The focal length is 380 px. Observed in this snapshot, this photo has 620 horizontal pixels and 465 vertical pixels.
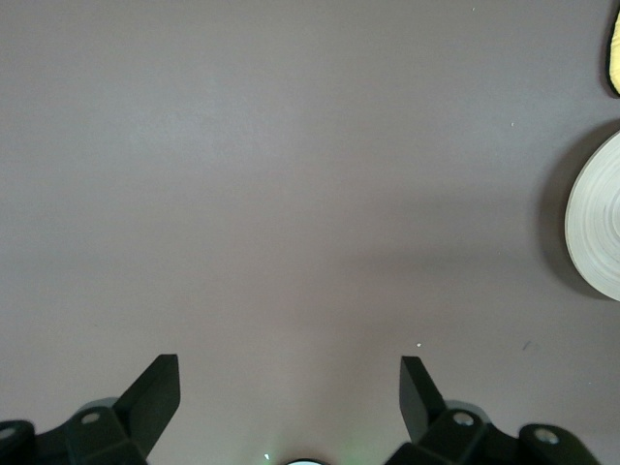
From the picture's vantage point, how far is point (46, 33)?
22.56 inches

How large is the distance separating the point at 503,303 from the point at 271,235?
41.2 cm

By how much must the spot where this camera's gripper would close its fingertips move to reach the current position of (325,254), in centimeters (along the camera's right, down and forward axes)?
(3.0, -3.3, 46.6)

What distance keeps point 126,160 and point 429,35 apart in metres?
0.513

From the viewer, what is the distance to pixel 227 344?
66.9 cm

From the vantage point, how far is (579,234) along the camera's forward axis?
0.587m

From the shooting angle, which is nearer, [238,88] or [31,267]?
[238,88]

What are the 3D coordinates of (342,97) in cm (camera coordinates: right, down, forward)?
(4.5, -21.5, 57.9)

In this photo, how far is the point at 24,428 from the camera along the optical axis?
3.86 inches

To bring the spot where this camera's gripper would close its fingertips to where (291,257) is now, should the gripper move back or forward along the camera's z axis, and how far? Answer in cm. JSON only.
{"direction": "forward", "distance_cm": 46.9}

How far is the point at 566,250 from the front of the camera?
0.619 m

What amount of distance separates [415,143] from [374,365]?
1.274ft

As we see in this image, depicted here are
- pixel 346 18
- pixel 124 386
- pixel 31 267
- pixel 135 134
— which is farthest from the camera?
pixel 124 386

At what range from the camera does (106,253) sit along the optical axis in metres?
0.641

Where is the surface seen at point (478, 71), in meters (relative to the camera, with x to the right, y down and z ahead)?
(0.251, -0.252, 0.567)

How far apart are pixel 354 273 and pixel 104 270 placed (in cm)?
43.2

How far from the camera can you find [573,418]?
26.78 inches

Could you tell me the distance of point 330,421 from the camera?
695 millimetres

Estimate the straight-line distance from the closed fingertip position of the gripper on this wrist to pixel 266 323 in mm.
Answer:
507

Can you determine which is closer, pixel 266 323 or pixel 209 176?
pixel 209 176

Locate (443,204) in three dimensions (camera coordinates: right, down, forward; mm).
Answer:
(211, -52, 609)

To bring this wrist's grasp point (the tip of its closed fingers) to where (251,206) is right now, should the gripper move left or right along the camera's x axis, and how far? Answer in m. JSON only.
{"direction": "left", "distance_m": 0.091}

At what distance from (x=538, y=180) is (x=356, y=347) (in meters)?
0.409

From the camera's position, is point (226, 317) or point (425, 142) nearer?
point (425, 142)

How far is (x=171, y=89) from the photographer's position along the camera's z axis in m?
0.584

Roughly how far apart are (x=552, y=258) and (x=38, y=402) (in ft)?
3.163

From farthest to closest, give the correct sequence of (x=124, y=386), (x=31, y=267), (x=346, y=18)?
(x=124, y=386) → (x=31, y=267) → (x=346, y=18)
